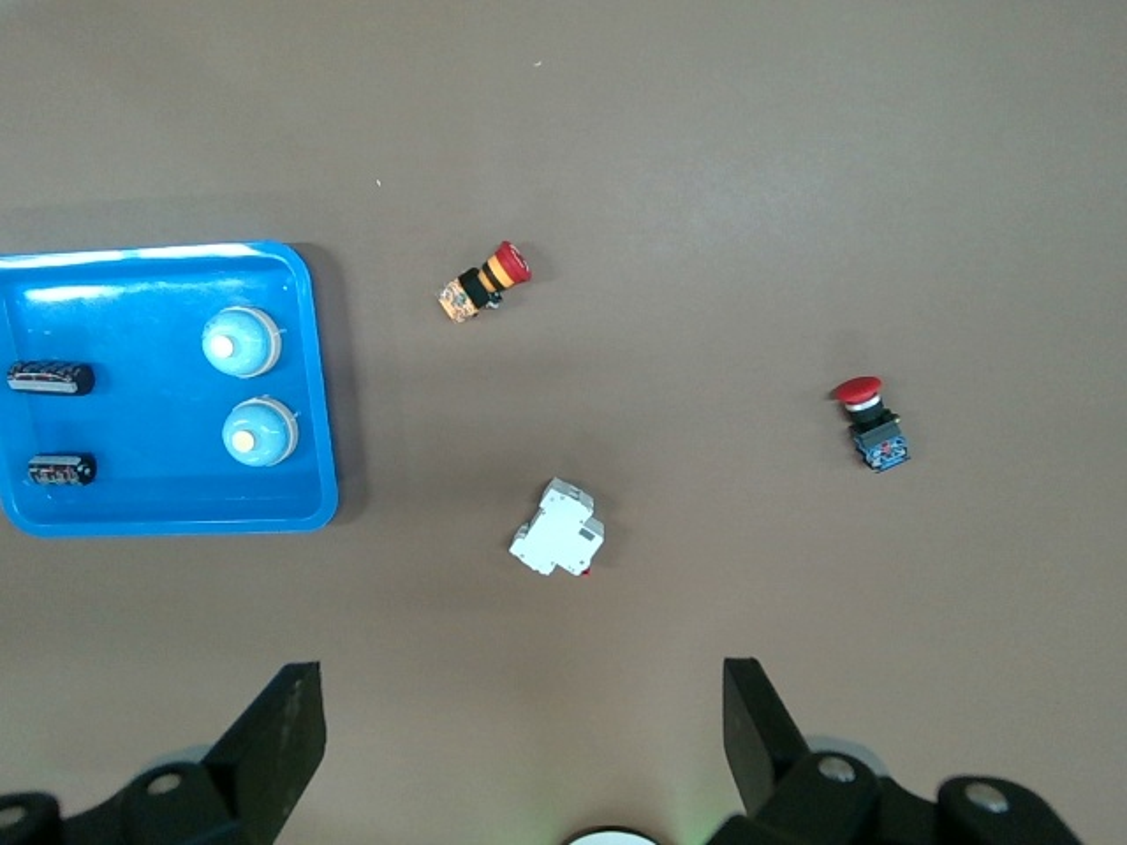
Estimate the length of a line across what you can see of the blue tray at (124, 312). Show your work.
Real size ≈ 26.5 cm
Opposite edges: (162, 247), (170, 534)
Size in the image = √((170 - 162)² + (534 - 247)²) = 287 px
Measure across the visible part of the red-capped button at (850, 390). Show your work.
Real size ≈ 3.6 cm
Opposite edges: (835, 390), (879, 390)
Size in the image = 879 - 835 = 44 px
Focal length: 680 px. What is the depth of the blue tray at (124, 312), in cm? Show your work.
Depth = focal length × real size / size in the image = 680 × 26.5 / 287 = 62.8 cm
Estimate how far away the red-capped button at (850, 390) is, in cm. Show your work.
Depth = focal length × real size / size in the image = 680 × 3.6 / 44 = 55.6 cm
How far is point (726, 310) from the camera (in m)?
0.592
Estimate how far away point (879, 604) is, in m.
0.645
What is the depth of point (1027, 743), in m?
0.666
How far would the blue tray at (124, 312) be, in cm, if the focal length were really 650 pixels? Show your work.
Depth = focal length × real size / size in the image = 650 × 26.5 / 287 = 60.0 cm
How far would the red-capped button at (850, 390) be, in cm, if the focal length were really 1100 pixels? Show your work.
Depth = focal length × real size / size in the image = 1100 × 3.6 / 44 = 90.0 cm
